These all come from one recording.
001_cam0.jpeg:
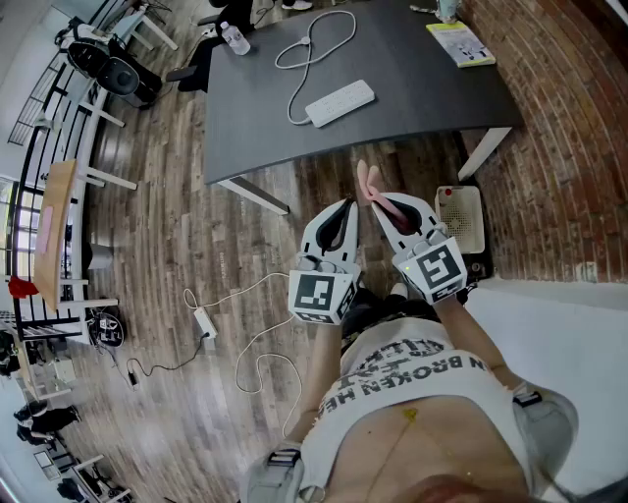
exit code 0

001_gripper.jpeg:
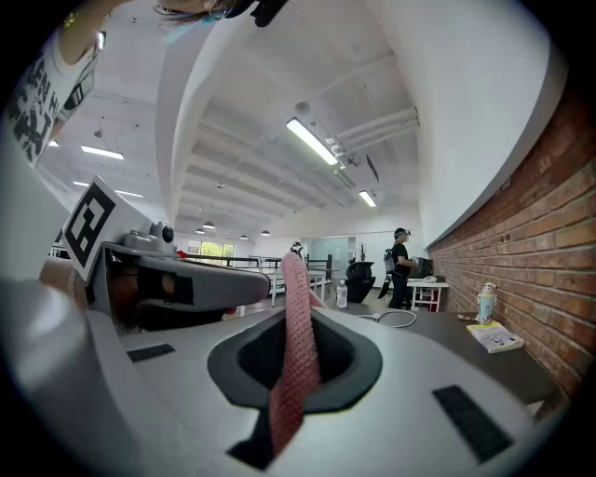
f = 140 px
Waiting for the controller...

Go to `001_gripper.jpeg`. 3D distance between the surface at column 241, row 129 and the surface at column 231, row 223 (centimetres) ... 425
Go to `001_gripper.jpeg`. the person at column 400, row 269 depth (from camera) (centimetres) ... 209
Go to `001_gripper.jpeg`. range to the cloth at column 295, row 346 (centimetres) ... 7
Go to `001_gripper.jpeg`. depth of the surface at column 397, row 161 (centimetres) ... 260
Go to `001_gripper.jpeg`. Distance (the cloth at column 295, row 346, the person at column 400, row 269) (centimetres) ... 273
